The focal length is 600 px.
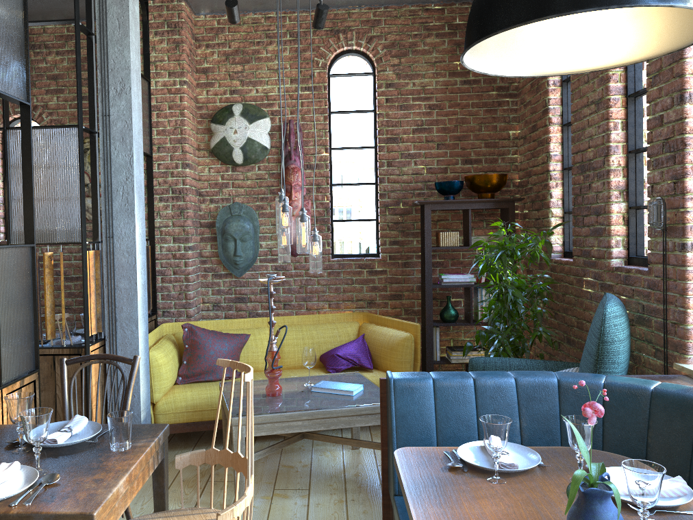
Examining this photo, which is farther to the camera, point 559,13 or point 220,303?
point 220,303

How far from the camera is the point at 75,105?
4.99 m

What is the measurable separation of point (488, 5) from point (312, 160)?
3.79m

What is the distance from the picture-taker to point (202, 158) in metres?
5.05

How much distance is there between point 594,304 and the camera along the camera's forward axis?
3.76 metres

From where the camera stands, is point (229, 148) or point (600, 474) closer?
point (600, 474)

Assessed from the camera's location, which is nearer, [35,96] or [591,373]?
[591,373]

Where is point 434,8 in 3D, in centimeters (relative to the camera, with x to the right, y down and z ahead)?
(72, -208, 504)

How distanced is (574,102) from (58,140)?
3.18 meters

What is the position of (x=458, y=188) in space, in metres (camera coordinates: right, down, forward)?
(0.86, -0.56, 4.76)

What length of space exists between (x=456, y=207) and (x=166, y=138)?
234 centimetres

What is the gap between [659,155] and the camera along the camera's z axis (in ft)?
9.90

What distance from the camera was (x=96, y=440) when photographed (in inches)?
82.3

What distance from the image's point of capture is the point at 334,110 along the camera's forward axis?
5.19 metres

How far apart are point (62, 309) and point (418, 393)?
6.75ft

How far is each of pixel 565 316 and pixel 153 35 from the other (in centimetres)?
371

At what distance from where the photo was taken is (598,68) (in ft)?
5.45

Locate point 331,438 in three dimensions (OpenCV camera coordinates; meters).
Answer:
(-0.09, 1.04, 3.54)

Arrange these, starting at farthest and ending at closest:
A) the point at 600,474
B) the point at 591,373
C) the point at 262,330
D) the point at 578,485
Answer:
the point at 262,330 → the point at 591,373 → the point at 600,474 → the point at 578,485

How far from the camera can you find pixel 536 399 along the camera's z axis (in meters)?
2.60

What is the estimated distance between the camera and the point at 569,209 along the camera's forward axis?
4.45 m

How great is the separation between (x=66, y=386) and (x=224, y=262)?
2496 mm

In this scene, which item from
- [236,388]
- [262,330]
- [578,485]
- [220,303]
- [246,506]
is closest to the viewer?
[578,485]
